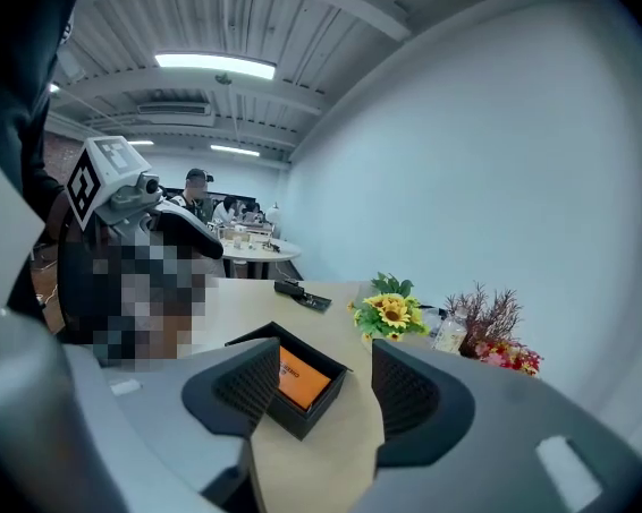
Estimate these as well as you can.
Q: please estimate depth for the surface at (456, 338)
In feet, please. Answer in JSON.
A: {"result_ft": 1.0}
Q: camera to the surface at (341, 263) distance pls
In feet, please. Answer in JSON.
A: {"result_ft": 5.7}
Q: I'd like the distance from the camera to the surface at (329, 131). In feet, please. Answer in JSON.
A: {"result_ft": 7.3}
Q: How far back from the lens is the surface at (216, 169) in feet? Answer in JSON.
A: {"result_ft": 13.6}
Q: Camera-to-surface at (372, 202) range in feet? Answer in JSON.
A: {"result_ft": 4.4}
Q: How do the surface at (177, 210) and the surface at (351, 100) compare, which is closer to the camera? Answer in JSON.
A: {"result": "surface at (177, 210)"}
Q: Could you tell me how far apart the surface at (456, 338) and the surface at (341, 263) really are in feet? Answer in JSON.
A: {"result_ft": 4.7}
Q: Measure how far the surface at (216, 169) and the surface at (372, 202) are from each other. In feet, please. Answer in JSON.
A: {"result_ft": 16.0}
